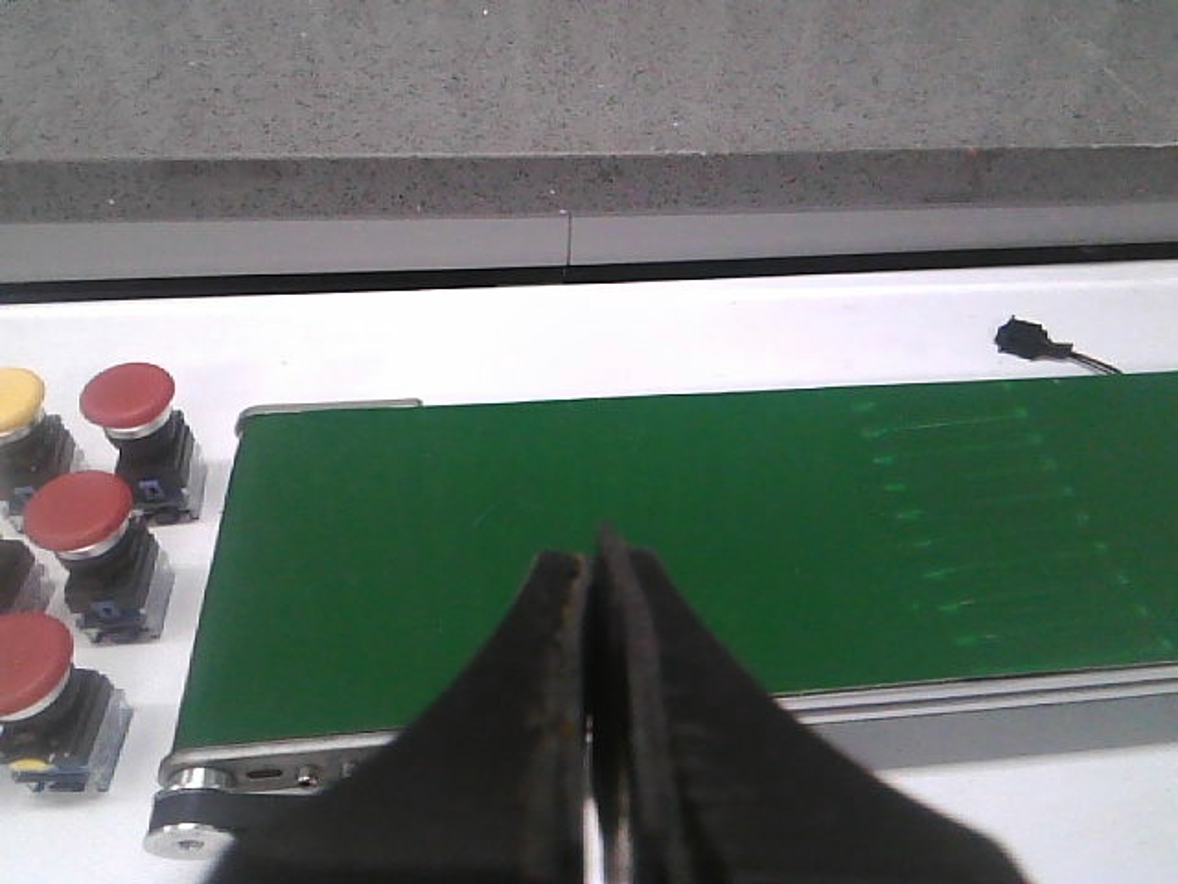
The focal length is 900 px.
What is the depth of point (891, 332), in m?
0.565
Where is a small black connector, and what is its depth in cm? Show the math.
Pixel: (1024, 339)
Edge pixels: (998, 332), (1106, 362)
Span in pixels = √((1106 - 998)² + (362 - 332)²) = 112 px
Real span ≈ 6.5 cm
Distance = focal length × real span / span in pixels = 900 × 6.5 / 112 = 52.2 cm
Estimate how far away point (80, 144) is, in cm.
49.5
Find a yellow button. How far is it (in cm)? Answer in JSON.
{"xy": [23, 391], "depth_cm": 39.5}
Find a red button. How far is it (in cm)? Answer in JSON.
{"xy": [124, 396], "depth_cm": 39.5}
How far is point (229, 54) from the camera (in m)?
0.574
